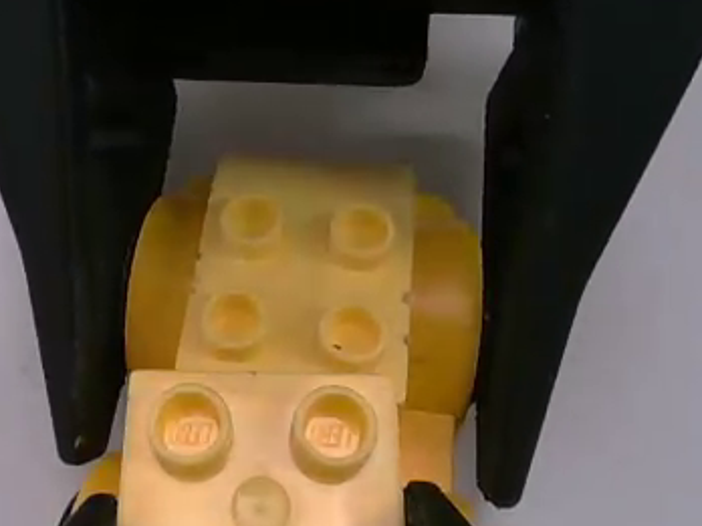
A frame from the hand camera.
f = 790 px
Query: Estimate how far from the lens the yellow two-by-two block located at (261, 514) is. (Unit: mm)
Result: 85 mm
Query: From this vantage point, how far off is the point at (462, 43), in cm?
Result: 19.2 cm
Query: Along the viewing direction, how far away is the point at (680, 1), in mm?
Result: 96 mm
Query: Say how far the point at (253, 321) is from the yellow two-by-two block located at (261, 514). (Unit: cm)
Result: 3.2 cm
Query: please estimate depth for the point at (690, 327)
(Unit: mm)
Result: 159 mm
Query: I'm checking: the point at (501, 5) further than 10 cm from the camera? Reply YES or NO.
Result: YES
